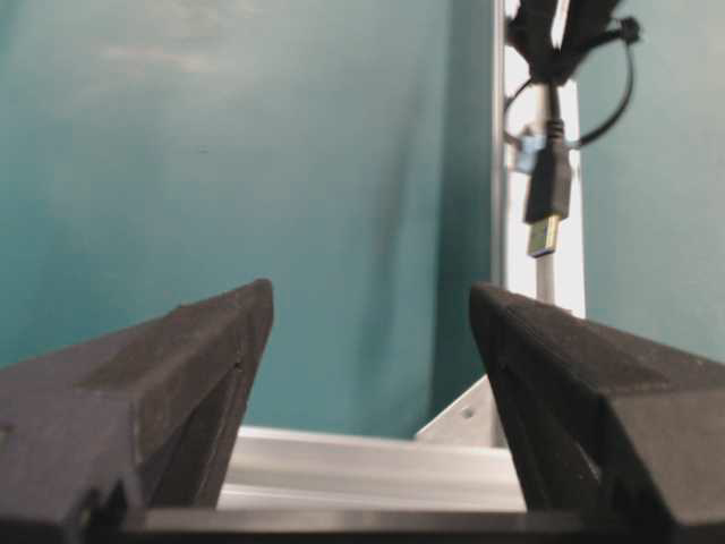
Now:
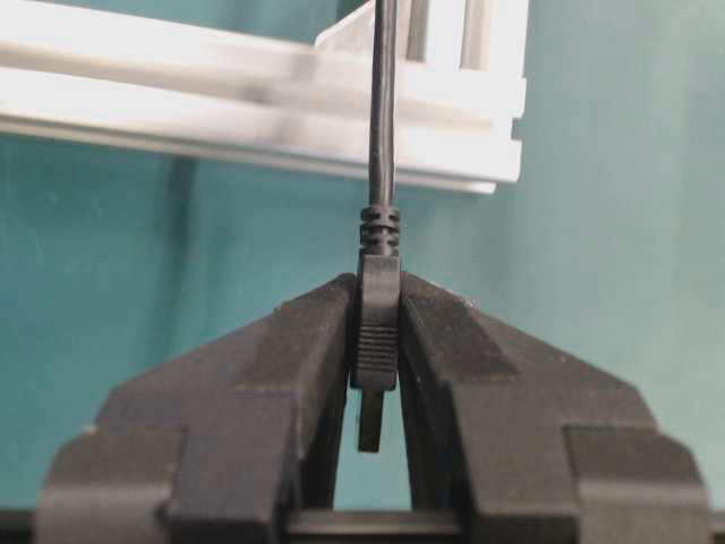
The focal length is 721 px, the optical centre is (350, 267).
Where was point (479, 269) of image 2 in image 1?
out of view
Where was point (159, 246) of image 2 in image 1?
out of view
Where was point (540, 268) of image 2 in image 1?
out of view
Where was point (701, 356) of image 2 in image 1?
out of view
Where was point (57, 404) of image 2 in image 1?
out of view
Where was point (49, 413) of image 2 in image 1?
out of view
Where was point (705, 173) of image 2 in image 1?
out of view
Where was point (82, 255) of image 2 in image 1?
out of view
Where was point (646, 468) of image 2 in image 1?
on the gripper
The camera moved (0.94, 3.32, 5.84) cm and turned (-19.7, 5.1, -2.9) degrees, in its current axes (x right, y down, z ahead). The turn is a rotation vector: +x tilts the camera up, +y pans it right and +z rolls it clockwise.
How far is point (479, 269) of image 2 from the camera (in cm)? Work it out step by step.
In image 1: out of view, so can't triangulate
Depth: about 22.6 cm
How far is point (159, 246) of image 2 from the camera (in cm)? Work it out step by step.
In image 1: out of view, so can't triangulate
Depth: about 21.0 cm
